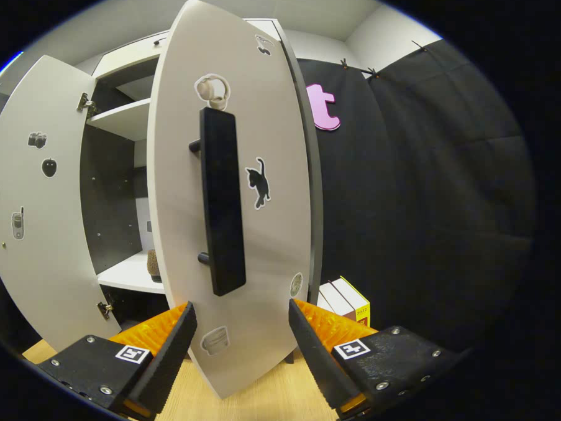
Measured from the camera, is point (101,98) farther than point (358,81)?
No.

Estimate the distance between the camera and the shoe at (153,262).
About 35.9 centimetres.

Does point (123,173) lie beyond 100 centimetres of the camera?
No.

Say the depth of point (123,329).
Approximately 33.2 centimetres.

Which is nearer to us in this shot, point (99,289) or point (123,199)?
Closer: point (99,289)

